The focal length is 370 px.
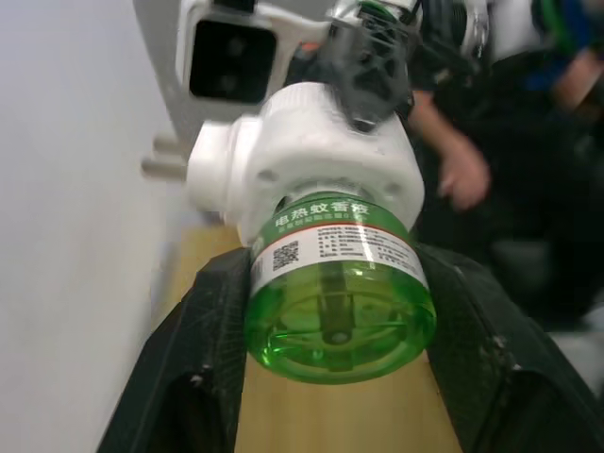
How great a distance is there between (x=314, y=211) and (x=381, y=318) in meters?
0.027

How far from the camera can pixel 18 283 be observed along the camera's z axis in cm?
24.8

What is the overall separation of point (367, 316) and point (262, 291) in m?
0.022

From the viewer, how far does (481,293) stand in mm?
68

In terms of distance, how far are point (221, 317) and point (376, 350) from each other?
0.038 metres

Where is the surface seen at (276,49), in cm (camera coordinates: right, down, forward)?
(-1.1, -8.9, 18.6)

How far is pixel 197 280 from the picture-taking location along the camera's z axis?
76 mm

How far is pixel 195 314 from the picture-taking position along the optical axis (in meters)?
0.066

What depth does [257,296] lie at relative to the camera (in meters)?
0.077

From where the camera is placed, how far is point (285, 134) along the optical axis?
0.326 feet

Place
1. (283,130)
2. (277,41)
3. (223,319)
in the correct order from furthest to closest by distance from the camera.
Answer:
(277,41) > (283,130) > (223,319)

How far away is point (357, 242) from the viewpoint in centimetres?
7.5

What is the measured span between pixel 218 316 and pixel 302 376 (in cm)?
3.5

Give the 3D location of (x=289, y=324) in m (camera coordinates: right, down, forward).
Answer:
(-0.002, 0.020, 0.076)

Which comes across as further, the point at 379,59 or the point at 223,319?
the point at 379,59

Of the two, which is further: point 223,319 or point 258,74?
point 258,74

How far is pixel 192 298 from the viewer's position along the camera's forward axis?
7.0 cm

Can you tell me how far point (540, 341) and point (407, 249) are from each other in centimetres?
2.9

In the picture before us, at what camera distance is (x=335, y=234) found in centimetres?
7.6

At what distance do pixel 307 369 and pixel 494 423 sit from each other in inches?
1.59

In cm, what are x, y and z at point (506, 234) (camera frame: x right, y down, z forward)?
(52.4, 1.9, 92.8)

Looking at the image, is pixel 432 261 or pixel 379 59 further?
pixel 379 59

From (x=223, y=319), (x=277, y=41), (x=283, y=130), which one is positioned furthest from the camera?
(x=277, y=41)
